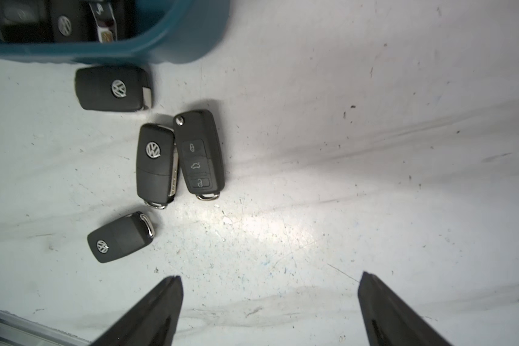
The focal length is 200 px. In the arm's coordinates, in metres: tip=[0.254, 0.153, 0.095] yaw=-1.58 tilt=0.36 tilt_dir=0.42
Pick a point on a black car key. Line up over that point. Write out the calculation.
Black car key: pixel (123, 236)
Where the gripper would land: (287, 220)
Offset right in the image ≈ -0.150 m
Offset up in the image ≈ -0.018 m
Image right, in the arm's axes = (cos(yaw), sin(yaw)) = (cos(-1.58), sin(-1.58)) = (-0.009, -1.000)
Image up, in the arm's axes = (-sin(yaw), cos(yaw)) = (1.000, -0.009)
Move = offset right * image right + offset up * image up = -0.150 * (-0.009, -1.000) + (-0.018) * (1.000, -0.009) = (-0.017, 0.150) m
New position = tip + move = (0.254, 0.153) + (-0.017, 0.150) = (0.237, 0.303) m
Distance to move = sqrt((-0.017)^2 + 0.150^2) = 0.151 m
Lined up before the move (within 0.02 m)? 0.151 >= 0.02, so no
